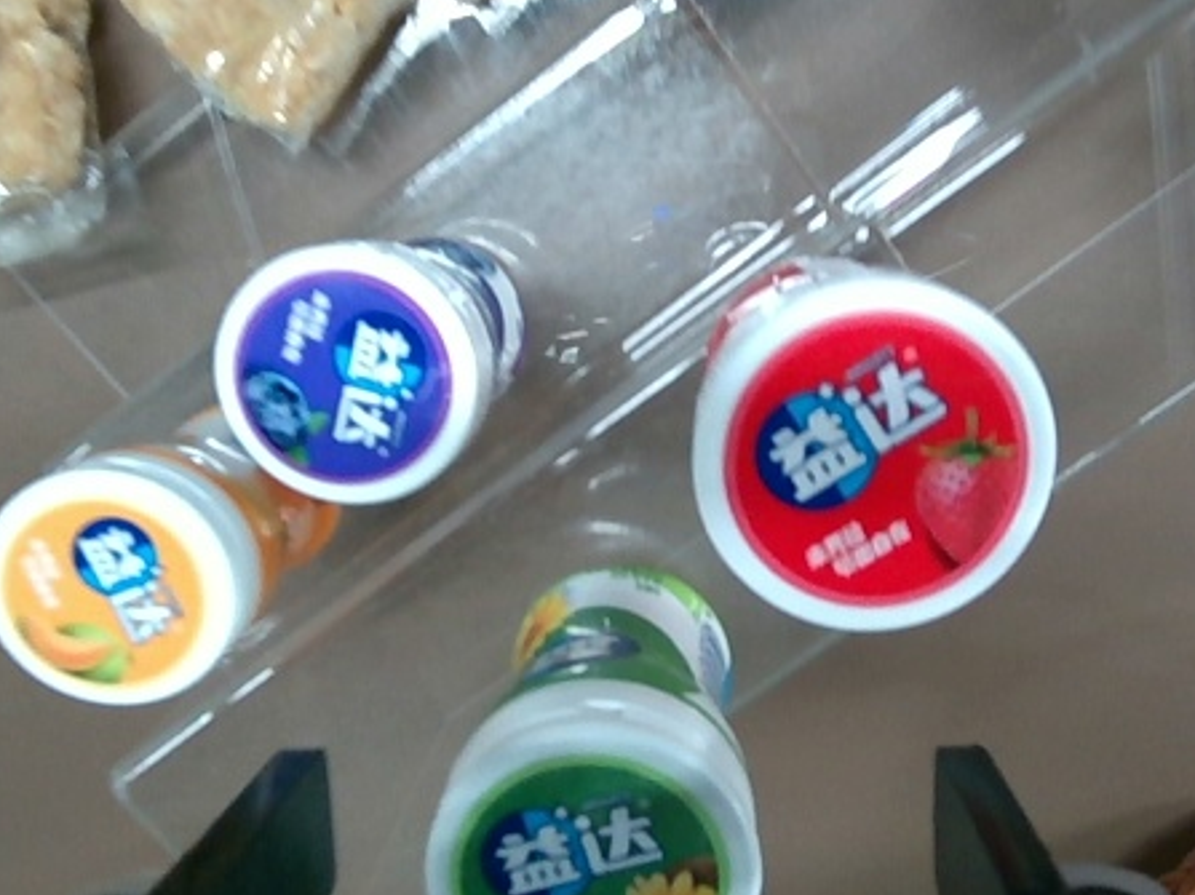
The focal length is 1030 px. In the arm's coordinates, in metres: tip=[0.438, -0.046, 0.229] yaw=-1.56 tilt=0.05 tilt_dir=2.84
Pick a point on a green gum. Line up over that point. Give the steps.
Green gum: at (597, 842)
Where the gripper would land: (648, 716)
Offset right in the image ≈ -0.008 m
Offset up in the image ≈ -0.019 m
Image right, in the arm's axes = (cos(yaw), sin(yaw)) = (cos(-1.56), sin(-1.56)) = (0.011, -1.000)
Image up, in the arm's axes = (-sin(yaw), cos(yaw)) = (1.000, 0.011)
Move = offset right · image right + offset up · image up = -0.008 · (0.011, -1.000) + (-0.019) · (1.000, 0.011) = (-0.019, 0.008) m
New position = tip + move = (0.438, -0.046) + (-0.019, 0.008) = (0.419, -0.038) m
Distance to move = √((-0.019)² + 0.008²) = 0.021 m
Lined up before moving (within 0.02 m)? 0.021 ≥ 0.02, so no
